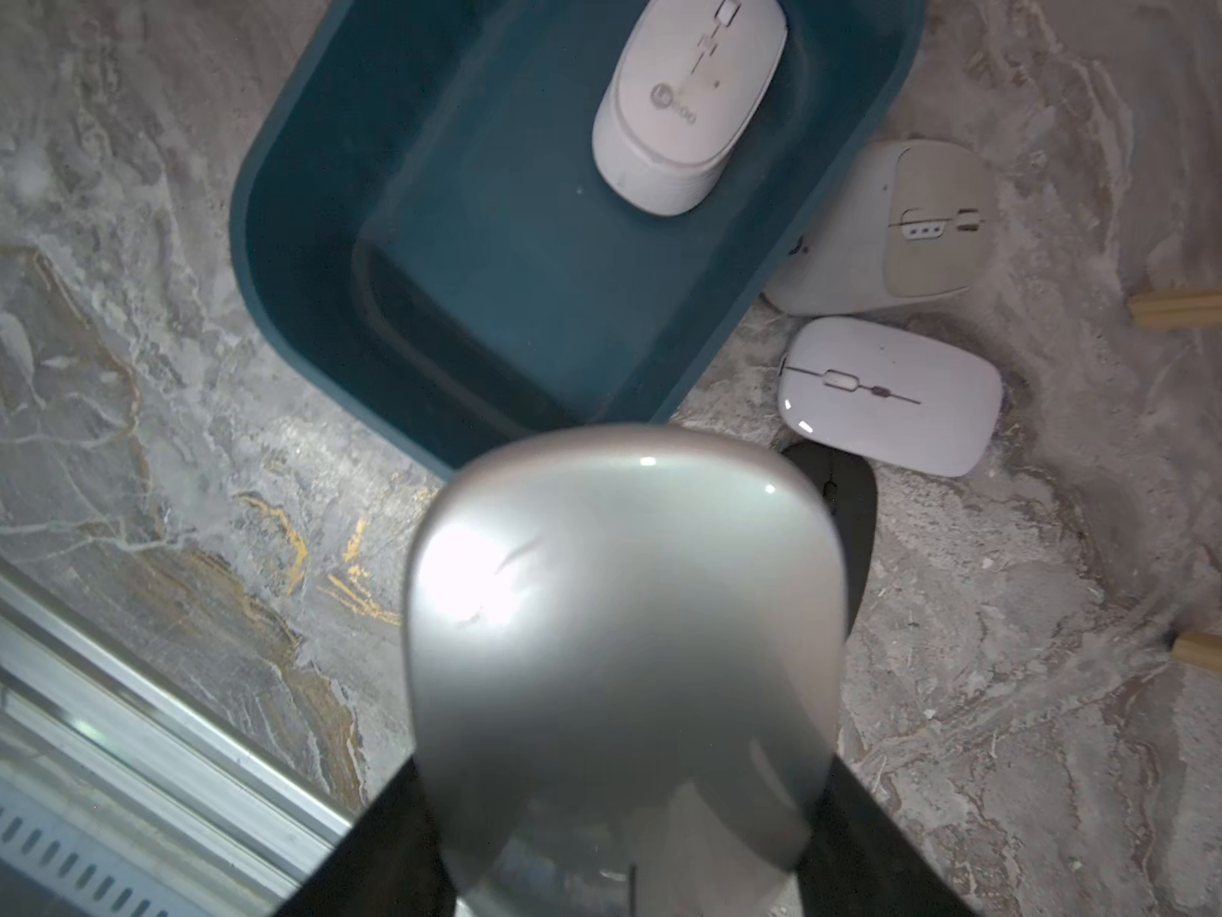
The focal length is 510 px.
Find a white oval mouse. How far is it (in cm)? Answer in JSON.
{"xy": [687, 104], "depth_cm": 20.6}
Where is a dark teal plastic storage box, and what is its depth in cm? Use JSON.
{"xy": [296, 263], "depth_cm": 19.9}
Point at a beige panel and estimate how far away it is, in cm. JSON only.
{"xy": [936, 253], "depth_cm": 22.1}
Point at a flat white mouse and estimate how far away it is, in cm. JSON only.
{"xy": [890, 392], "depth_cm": 23.9}
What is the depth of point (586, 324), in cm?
24.5
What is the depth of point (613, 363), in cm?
24.8
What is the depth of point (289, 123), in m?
0.169
